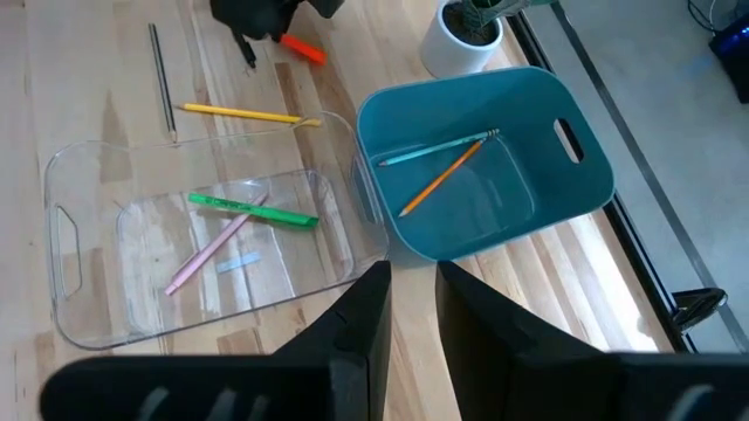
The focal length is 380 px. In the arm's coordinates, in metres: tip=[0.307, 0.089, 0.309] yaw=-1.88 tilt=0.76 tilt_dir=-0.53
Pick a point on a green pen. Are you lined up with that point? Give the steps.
Green pen: pixel (266, 212)
Going straight down, the gripper lands at: (330, 338)
Offset right in the picture: about -0.080 m
Offset up in the picture: about 0.132 m
Picture right, in the arm's axes = (cos(yaw), sin(yaw)) = (cos(-1.88), sin(-1.88)) = (-0.304, -0.953)
Picture up, in the arm's axes = (-sin(yaw), cos(yaw)) = (0.953, -0.304)
Move = offset right * picture right + offset up * picture up = -0.080 * (-0.304, -0.953) + 0.132 * (0.953, -0.304) = (0.150, 0.036) m
Target = tip + move = (0.307, 0.089) + (0.150, 0.036) = (0.457, 0.125) m
Distance to move = sqrt(0.150^2 + 0.036^2) = 0.154 m
Lined up (within 0.02 m)? 0.154 >= 0.02, so no
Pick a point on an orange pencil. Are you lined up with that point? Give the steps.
Orange pencil: pixel (425, 193)
Going straight down, the gripper lands at: (330, 338)
Offset right in the picture: about 0.112 m
Offset up in the picture: about 0.179 m
Picture right, in the arm's axes = (cos(yaw), sin(yaw)) = (cos(-1.88), sin(-1.88)) = (-0.304, -0.953)
Picture up, in the arm's axes = (-sin(yaw), cos(yaw)) = (0.953, -0.304)
Move = offset right * picture right + offset up * picture up = 0.112 * (-0.304, -0.953) + 0.179 * (0.953, -0.304) = (0.137, -0.161) m
Target = tip + move = (0.307, 0.089) + (0.137, -0.161) = (0.444, -0.072) m
Distance to move = sqrt(0.137^2 + (-0.161)^2) = 0.211 m
Lined up (within 0.02 m)? 0.211 >= 0.02, so no
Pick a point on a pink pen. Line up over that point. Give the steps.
Pink pen: pixel (201, 256)
Going straight down, the gripper lands at: (330, 338)
Offset right in the picture: about -0.139 m
Offset up in the picture: about 0.078 m
Picture right, in the arm's axes = (cos(yaw), sin(yaw)) = (cos(-1.88), sin(-1.88)) = (-0.304, -0.953)
Picture up, in the arm's axes = (-sin(yaw), cos(yaw)) = (0.953, -0.304)
Move = offset right * picture right + offset up * picture up = -0.139 * (-0.304, -0.953) + 0.078 * (0.953, -0.304) = (0.117, 0.109) m
Target = tip + move = (0.307, 0.089) + (0.117, 0.109) = (0.424, 0.198) m
Distance to move = sqrt(0.117^2 + 0.109^2) = 0.160 m
Lined up before the move (within 0.02 m)? 0.160 >= 0.02, so no
